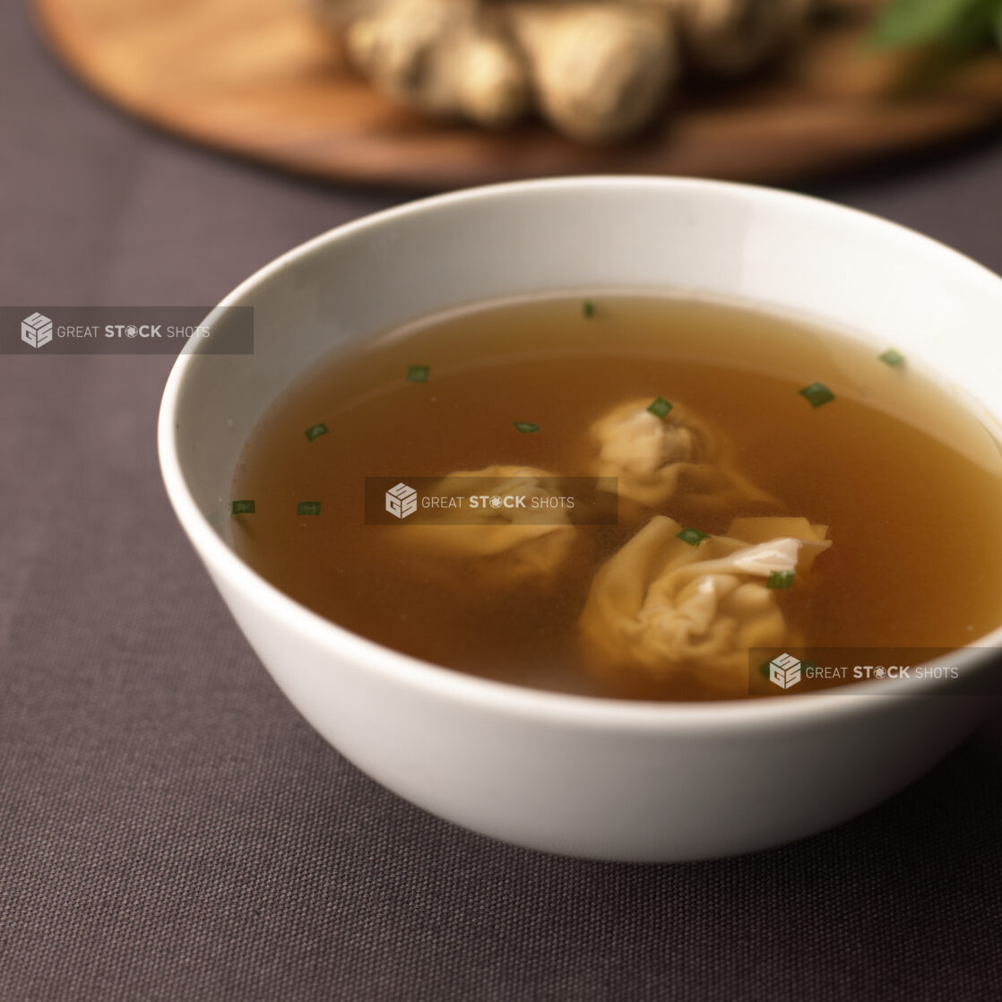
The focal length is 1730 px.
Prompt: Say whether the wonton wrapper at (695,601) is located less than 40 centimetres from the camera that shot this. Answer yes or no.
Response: Yes.

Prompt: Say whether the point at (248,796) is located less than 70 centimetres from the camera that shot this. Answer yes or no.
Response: Yes.

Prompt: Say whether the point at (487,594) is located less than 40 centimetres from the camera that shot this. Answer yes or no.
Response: Yes.

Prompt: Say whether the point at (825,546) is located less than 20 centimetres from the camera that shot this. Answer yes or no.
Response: No.

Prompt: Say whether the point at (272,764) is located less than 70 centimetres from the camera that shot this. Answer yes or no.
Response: Yes.

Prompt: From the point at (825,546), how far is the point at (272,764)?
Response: 10.9 centimetres.

